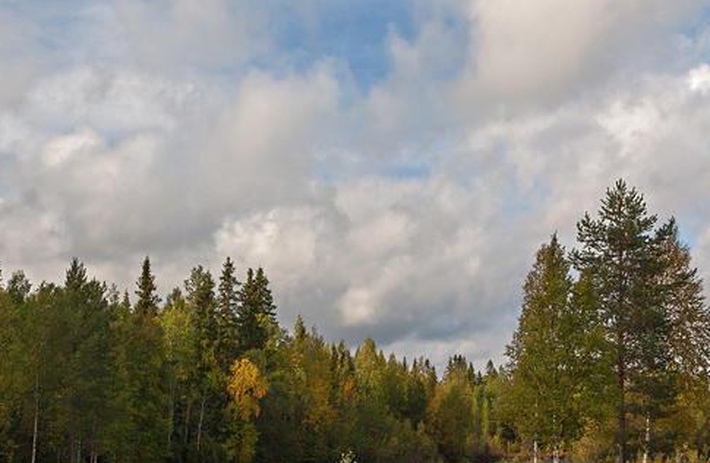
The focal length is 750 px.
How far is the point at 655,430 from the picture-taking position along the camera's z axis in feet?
158

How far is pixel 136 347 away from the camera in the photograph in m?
56.7

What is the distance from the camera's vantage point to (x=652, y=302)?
43.3 metres

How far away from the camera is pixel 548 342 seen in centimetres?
4289

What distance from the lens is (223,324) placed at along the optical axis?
77.0 m

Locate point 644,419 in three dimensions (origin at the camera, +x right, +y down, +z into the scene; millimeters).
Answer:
(17549, 11563, 44842)

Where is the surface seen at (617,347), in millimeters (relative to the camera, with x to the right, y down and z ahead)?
(14970, 6838, 42812)

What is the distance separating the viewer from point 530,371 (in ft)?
141

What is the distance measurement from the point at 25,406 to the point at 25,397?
779 mm

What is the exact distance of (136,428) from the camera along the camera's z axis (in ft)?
183

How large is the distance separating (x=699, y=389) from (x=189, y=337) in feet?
145

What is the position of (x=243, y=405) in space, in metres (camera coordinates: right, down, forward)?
(-10.47, 16.43, 68.32)

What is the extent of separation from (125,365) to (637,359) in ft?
114

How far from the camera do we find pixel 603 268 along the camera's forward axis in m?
44.3

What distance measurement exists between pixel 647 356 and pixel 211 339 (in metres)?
44.0

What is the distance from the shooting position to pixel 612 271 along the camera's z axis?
44112 millimetres

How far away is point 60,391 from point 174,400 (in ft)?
75.6
